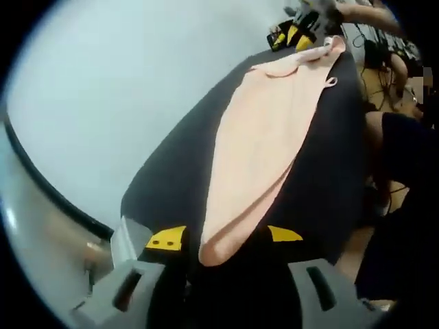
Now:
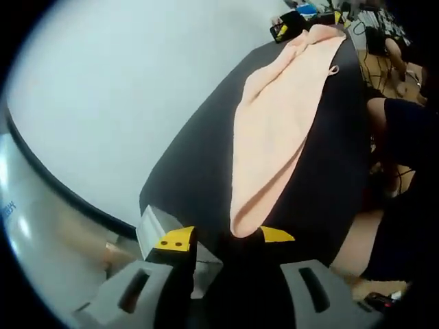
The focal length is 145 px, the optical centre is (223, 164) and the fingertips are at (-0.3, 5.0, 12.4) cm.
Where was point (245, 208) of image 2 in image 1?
[217, 235]
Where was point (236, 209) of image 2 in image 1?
[207, 236]
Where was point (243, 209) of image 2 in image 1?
[215, 237]
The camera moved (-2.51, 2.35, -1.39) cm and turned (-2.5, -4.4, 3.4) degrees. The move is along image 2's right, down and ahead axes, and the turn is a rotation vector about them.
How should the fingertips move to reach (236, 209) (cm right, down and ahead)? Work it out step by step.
In image 1: (207, 236)
Lens distortion: too large to triangulate
Depth ≈ 16.0 cm
Right of the camera = (x - centre x) × depth / focal length = (236 - 223) × 16.0 / 145 = 1.4 cm
Down from the camera = (y - centre y) × depth / focal length = (209 - 164) × 16.0 / 145 = 5.0 cm
From the fingertips = (right, down, depth) - fingertips = (1.4, 5.0, 16.0) - (-0.3, 5.0, 12.4) = (1.7, 0.0, 3.6) cm
Would the fingertips close on that exact spot? no
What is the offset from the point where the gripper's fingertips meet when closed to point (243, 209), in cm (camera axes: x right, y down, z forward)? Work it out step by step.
In image 1: (215, 237)
Lens distortion: too large to triangulate
Depth ≈ 15.6 cm
Right of the camera ≈ 2.3 cm
Down from the camera ≈ 5.0 cm
From the fingertips = (right, down, depth) - fingertips = (2.3, 5.0, 15.6) - (-0.3, 5.0, 12.4) = (2.6, 0.0, 3.2) cm
Would the fingertips close on that exact spot? no
